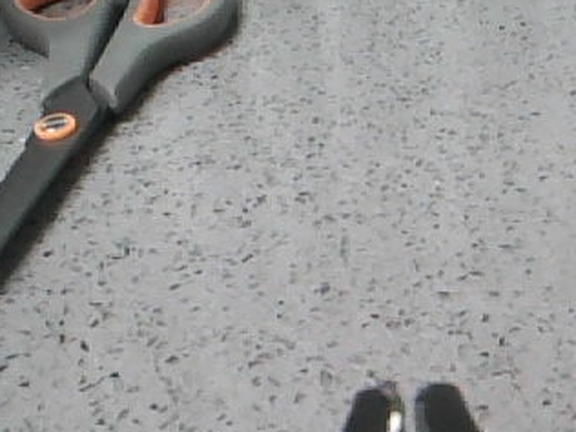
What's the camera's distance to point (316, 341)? The camera sees point (316, 341) at a depth of 18.7 cm.
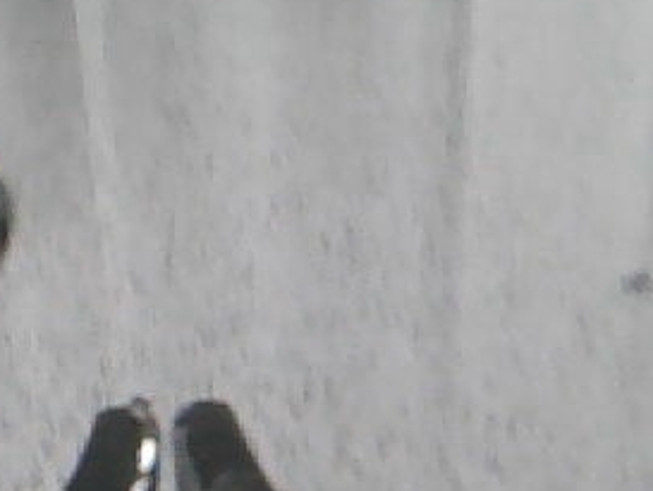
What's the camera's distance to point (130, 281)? The camera sees point (130, 281) at a depth of 30.5 cm.
